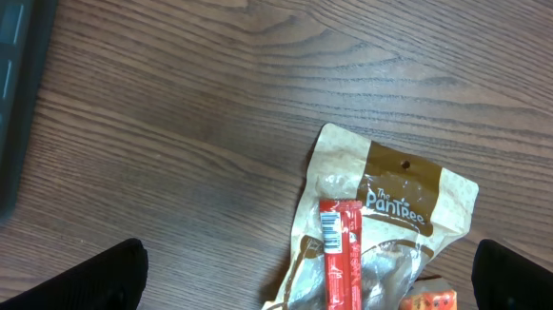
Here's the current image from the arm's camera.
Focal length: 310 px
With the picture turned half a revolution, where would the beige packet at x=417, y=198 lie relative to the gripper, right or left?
Left.
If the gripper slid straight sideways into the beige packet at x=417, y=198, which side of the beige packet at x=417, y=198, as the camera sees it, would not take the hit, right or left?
Right.
